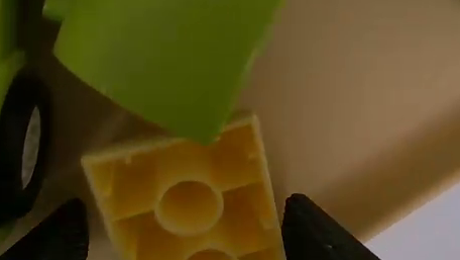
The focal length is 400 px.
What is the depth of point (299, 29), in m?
0.09
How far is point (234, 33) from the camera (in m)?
0.06
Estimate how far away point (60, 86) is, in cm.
8.8
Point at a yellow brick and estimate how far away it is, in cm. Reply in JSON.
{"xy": [190, 206], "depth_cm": 8.0}
